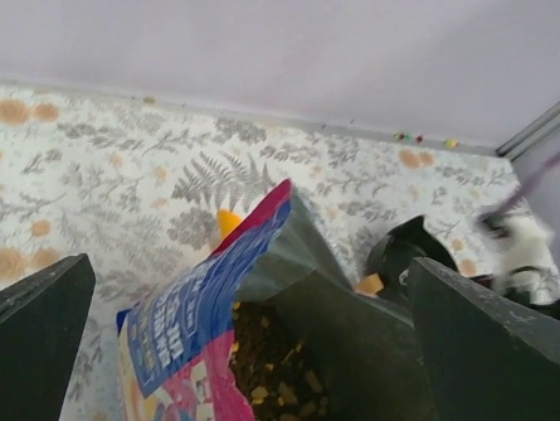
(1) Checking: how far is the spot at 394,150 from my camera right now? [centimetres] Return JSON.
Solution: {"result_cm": 92}
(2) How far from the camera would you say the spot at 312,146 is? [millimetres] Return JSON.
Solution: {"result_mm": 836}
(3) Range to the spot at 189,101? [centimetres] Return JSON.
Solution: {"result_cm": 78}
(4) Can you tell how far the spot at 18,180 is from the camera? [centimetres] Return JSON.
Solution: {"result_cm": 60}
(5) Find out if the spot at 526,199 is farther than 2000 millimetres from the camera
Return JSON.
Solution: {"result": false}
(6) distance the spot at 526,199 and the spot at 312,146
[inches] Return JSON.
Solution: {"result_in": 18}
